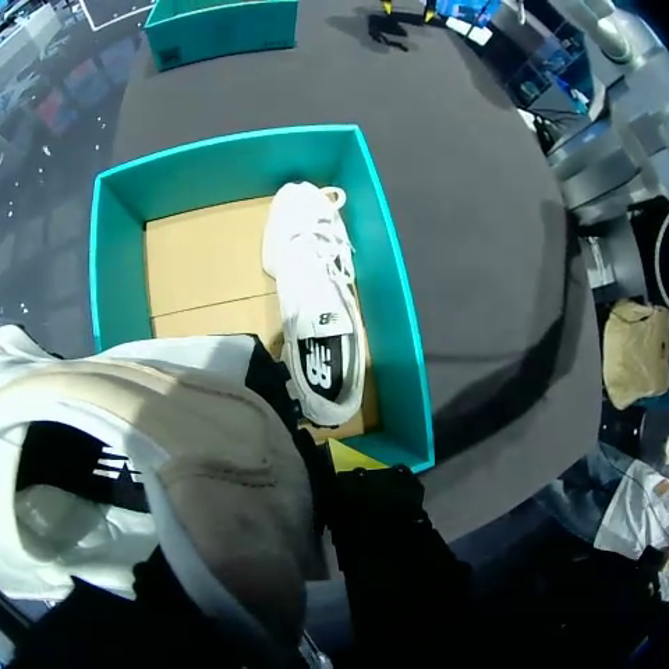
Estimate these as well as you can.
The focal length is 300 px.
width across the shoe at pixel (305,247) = 0.077 metres
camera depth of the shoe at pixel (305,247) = 0.304 metres
